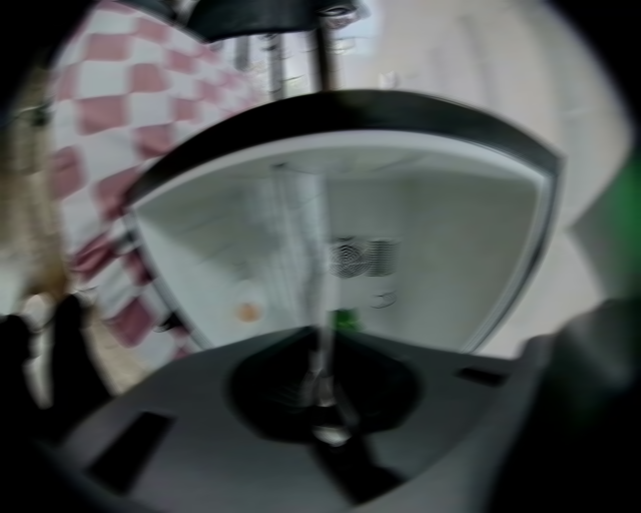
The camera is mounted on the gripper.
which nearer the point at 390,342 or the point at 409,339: The point at 390,342
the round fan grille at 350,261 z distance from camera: 30 cm
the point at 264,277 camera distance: 38 cm
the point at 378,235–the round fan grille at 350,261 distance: 7 cm
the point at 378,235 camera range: 28 cm
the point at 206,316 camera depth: 23 cm
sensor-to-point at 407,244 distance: 28 cm
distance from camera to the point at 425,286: 22 cm
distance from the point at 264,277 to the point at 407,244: 34 cm
